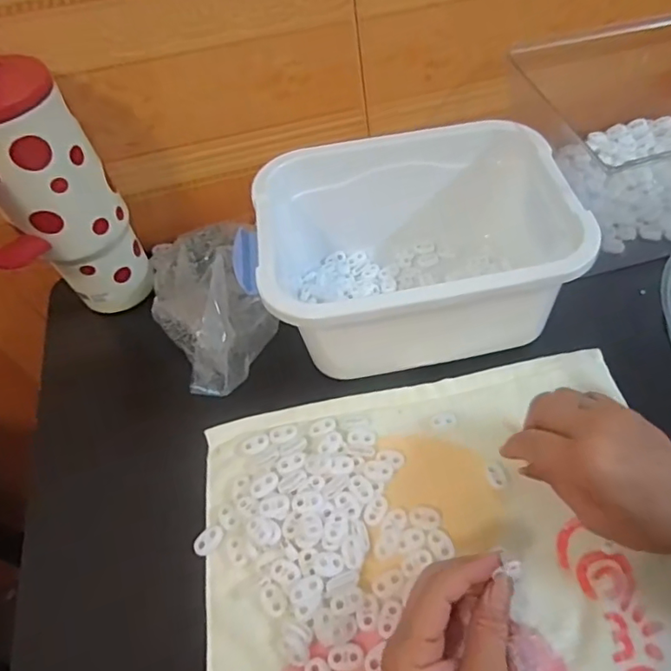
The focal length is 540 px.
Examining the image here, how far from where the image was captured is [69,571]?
1.509 ft

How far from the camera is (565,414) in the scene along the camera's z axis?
1.104ft

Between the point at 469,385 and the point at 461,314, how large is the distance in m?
0.061

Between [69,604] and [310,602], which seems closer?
[310,602]

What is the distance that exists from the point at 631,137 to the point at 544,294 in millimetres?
285

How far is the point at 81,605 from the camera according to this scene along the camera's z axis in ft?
1.515

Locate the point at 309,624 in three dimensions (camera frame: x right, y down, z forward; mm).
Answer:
(-14, 185, 352)

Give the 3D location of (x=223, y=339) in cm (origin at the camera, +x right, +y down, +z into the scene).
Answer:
(-8.3, 0.3, 42.1)

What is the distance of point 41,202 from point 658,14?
612 millimetres

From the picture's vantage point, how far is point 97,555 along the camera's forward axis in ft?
1.614

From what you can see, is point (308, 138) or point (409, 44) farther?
point (308, 138)

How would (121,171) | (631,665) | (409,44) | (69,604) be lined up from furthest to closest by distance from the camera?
1. (121,171)
2. (409,44)
3. (69,604)
4. (631,665)

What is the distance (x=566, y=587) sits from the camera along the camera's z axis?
345mm

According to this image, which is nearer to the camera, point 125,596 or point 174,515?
point 125,596

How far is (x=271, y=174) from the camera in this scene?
45.2 centimetres

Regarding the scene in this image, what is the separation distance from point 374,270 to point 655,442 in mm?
307

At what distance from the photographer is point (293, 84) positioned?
506 millimetres

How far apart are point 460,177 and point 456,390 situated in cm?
20.7

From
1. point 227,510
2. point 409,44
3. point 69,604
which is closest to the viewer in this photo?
point 227,510

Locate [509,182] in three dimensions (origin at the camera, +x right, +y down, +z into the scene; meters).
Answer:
(0.165, -0.145, 0.487)

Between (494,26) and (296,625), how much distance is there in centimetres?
52.9

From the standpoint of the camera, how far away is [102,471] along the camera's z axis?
51.4 centimetres

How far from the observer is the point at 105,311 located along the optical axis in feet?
1.846
